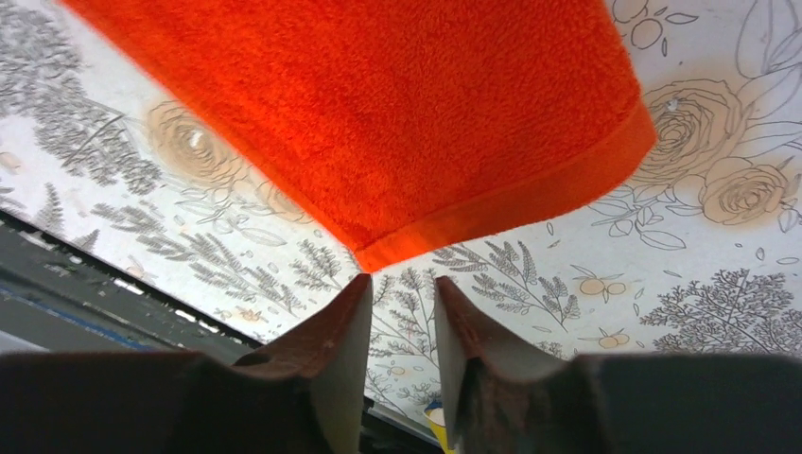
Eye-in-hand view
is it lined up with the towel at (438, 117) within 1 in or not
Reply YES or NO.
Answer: NO
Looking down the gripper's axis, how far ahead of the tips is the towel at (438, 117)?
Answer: It's 0.031 m.
